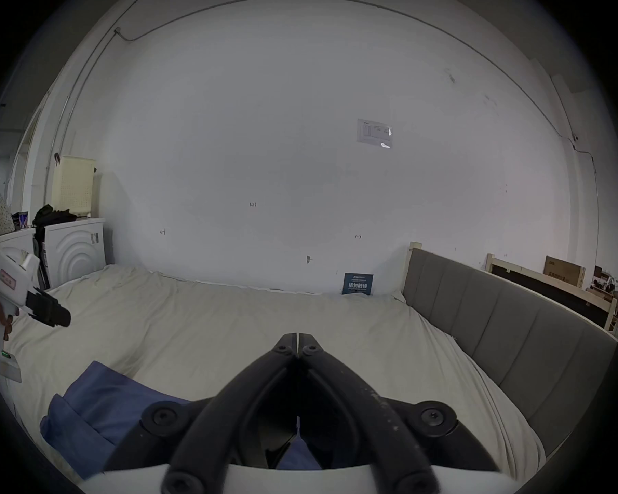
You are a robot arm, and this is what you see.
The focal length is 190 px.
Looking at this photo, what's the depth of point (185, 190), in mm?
about 1013 millimetres

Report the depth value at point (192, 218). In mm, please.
about 1040 millimetres

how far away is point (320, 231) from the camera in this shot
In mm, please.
about 1076 millimetres

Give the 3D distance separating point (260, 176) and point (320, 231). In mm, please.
about 457 millimetres

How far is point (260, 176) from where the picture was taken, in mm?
about 1019 millimetres

